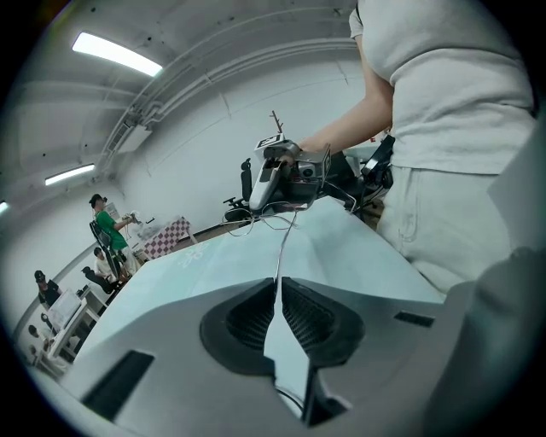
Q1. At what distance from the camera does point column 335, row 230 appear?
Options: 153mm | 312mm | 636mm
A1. 312mm

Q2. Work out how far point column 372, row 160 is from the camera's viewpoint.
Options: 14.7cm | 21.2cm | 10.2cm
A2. 21.2cm

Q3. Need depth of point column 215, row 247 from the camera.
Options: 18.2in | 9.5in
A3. 18.2in

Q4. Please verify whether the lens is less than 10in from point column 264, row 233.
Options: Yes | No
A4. No

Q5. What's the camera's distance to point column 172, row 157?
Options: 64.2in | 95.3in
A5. 95.3in

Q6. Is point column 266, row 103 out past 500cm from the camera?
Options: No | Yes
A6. No

